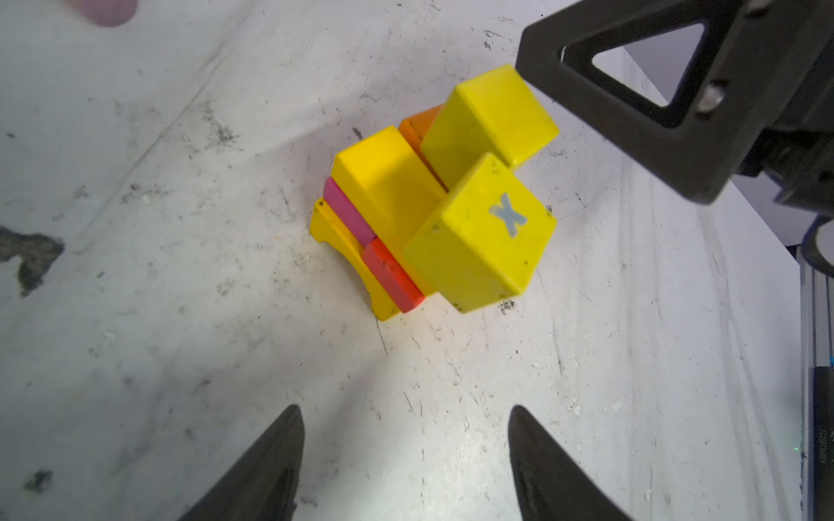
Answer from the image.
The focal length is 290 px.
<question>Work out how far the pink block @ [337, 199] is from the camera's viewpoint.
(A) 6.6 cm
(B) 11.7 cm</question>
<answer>B</answer>
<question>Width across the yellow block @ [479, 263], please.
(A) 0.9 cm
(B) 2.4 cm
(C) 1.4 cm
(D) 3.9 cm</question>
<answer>D</answer>
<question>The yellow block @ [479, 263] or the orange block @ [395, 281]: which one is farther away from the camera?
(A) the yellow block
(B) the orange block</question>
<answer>B</answer>
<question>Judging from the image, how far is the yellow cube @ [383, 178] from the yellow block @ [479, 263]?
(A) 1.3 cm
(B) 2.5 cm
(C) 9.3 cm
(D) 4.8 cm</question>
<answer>D</answer>
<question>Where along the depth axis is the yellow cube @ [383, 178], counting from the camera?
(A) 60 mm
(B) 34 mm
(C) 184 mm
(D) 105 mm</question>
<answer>D</answer>
